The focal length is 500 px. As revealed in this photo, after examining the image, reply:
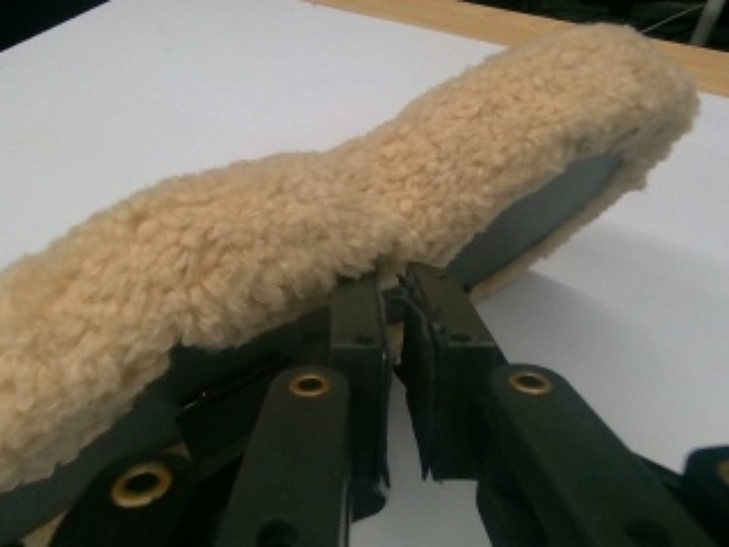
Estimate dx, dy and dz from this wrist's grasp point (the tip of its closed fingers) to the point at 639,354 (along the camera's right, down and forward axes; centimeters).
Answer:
(10.5, 2.6, 8.9)

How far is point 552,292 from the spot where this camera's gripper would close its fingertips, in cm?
13.5

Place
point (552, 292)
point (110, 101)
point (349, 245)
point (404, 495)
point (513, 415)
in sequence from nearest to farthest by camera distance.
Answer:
1. point (513, 415)
2. point (349, 245)
3. point (404, 495)
4. point (552, 292)
5. point (110, 101)

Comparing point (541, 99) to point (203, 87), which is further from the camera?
point (203, 87)

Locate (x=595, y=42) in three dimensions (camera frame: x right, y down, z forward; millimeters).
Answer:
(49, -49, 105)

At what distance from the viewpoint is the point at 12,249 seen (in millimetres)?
259

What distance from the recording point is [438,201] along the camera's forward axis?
0.318 ft

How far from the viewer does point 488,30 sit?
405mm

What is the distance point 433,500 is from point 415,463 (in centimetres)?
1.4

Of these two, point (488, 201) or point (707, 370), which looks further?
point (707, 370)

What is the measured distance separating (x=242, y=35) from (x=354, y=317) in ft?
1.31

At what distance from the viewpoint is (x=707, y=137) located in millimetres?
286

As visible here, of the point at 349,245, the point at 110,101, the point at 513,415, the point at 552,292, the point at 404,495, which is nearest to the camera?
the point at 513,415

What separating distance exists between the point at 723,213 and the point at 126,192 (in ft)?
1.04

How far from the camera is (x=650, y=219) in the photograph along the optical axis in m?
0.25

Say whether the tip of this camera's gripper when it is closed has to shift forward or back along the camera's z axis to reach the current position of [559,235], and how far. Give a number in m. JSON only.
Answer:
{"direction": "forward", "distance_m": 0.081}

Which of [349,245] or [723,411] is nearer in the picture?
[349,245]

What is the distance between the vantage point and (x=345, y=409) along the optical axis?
63 mm

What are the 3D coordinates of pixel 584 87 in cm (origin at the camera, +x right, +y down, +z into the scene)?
(4.4, -3.7, 10.0)

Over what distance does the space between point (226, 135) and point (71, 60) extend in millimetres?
199

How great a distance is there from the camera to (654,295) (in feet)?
0.72

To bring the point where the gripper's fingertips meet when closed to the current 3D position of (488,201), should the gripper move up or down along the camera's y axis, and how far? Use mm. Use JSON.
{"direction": "up", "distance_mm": 21}

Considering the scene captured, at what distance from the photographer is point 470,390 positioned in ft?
0.25

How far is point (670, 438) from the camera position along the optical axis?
0.18m

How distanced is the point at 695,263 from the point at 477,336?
0.667 feet

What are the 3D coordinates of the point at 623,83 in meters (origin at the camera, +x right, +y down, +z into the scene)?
(0.052, -0.038, 0.101)

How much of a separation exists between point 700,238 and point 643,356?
79 millimetres
